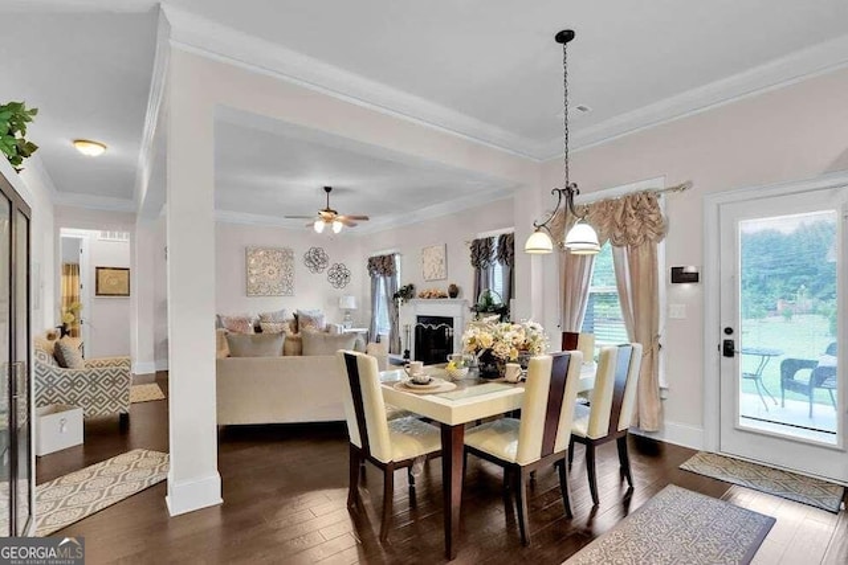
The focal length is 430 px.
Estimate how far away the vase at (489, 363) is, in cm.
296.3
